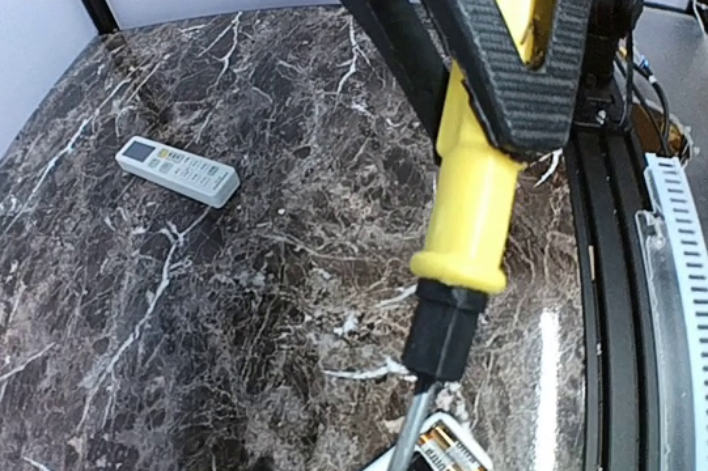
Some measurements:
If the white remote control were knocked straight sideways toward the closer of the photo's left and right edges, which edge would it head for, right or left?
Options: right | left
left

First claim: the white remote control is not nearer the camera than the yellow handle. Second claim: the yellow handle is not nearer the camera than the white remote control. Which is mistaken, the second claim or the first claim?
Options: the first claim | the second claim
the second claim

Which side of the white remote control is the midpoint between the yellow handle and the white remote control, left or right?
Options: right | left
right

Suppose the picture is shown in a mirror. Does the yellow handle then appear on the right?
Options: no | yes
no

